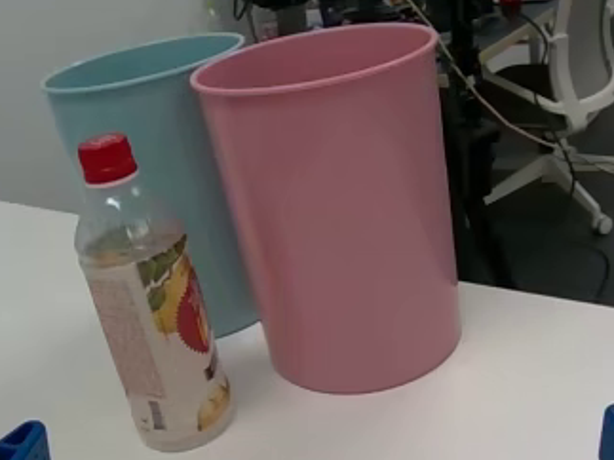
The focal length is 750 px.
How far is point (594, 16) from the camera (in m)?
2.346
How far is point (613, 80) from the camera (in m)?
2.473
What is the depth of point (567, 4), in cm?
215.6
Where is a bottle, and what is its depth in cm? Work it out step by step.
Position in the image: (151, 299)
Edge pixels: (94, 138), (200, 446)
Apparent span = √((200 − 94)² + (446 − 138)²) = 326 px
Actual span ≈ 21.1 cm
Depth = focal length × actual span ÷ apparent span = 750 × 21.1 ÷ 326 = 48.5 cm
